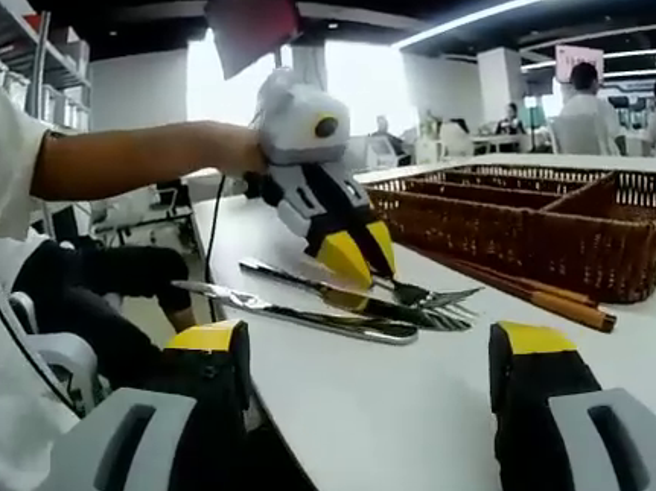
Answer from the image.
Of point (331, 146) and point (384, 82), the camera is closer to point (331, 146).
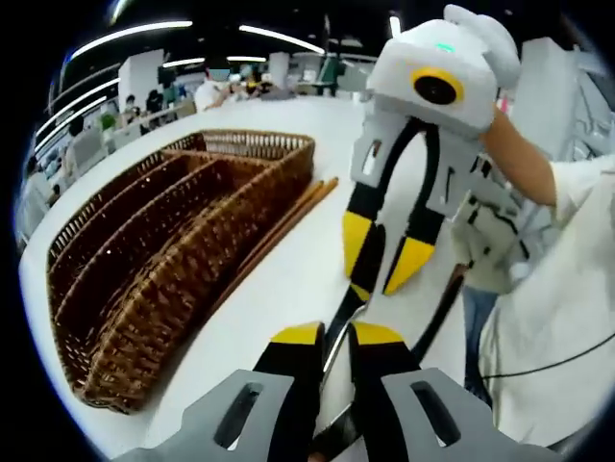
Of point (447, 186) and point (329, 164), the camera is closer to point (447, 186).
